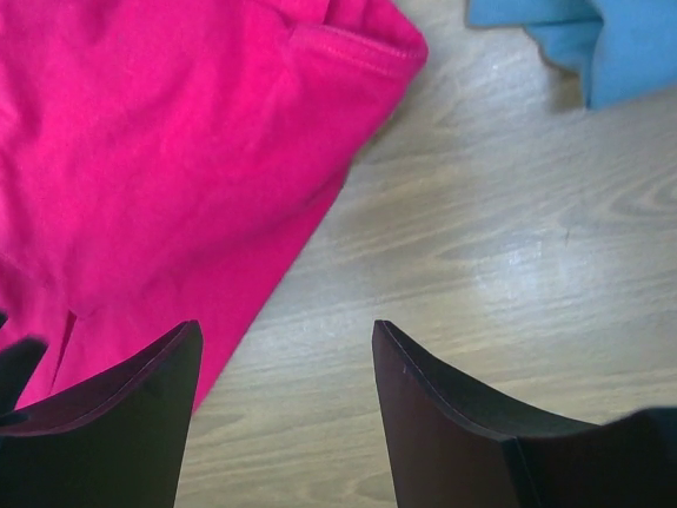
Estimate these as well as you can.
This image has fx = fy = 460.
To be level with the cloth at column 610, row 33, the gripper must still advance 3.5 inches.
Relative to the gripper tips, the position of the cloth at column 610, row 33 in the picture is higher.
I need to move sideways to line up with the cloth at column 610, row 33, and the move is 4.6 inches right.
